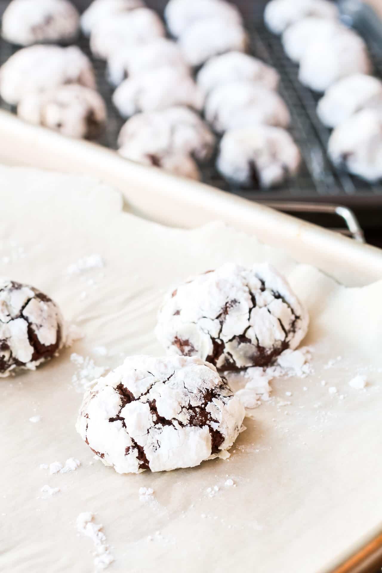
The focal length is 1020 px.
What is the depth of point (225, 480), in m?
0.298
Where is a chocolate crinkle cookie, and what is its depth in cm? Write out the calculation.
Position in the image: (160, 414)
Opposite edges: (77, 422), (242, 407)
Size in the image = sqrt((242 - 77)**2 + (422 - 407)**2) = 166 px
Real size ~ 4.9 cm
Distance from the camera = focal length * real size / size in the image = 1020 * 4.9 / 166 = 30.1 cm
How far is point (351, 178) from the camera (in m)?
0.538
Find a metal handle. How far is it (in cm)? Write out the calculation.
Position in the image: (325, 208)
Opposite edges: (261, 201), (360, 227)
Size in the image = sqrt((360 - 261)**2 + (227 - 201)**2) = 102 px
Real size ~ 4.3 cm
Distance from the camera = focal length * real size / size in the image = 1020 * 4.3 / 102 = 43.0 cm
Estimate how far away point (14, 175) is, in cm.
42.6
